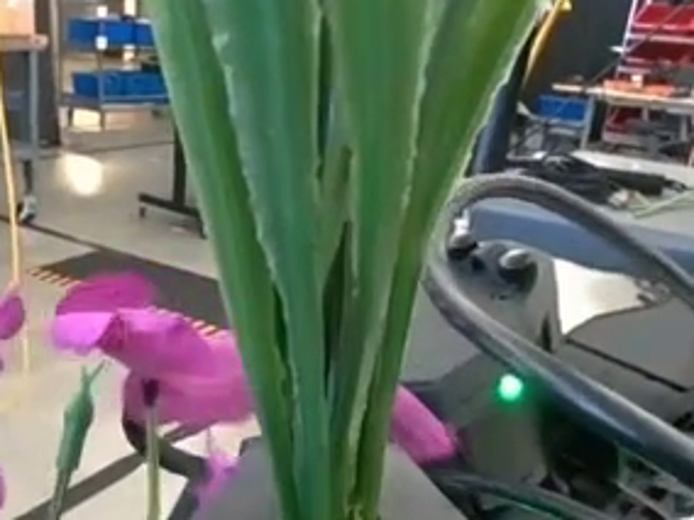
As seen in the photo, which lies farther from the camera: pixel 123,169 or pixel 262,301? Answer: pixel 123,169
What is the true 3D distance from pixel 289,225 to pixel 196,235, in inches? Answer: 162.0
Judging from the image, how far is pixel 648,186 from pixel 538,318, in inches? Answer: 38.8
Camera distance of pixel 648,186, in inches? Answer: 46.6
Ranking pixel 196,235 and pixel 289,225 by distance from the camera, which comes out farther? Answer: pixel 196,235
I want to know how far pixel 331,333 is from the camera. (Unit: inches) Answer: 3.0
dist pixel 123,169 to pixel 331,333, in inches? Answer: 209.1
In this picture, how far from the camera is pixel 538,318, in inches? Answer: 10.6
